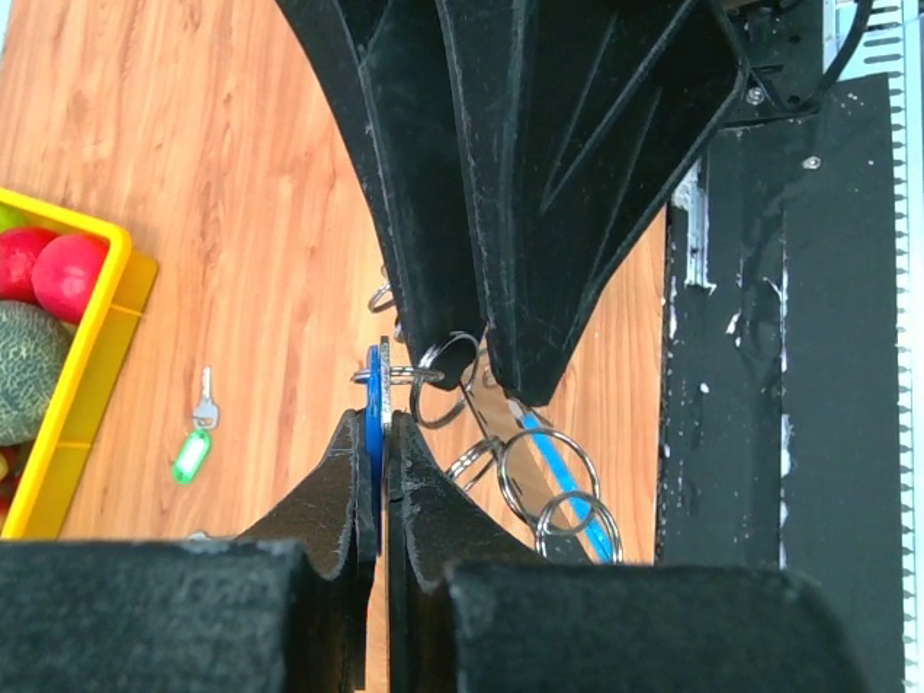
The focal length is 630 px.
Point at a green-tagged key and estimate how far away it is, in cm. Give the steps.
Position in the image: (196, 445)
Opposite edges: (177, 481), (205, 431)
Size in the image = √((205 − 177)² + (481 − 431)²) = 57 px
Actual size ≈ 4.9 cm
Depth = focal length × actual size / size in the image = 630 × 4.9 / 57 = 54.2 cm
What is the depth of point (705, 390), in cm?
37.8
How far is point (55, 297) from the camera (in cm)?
51.5
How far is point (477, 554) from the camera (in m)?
0.075
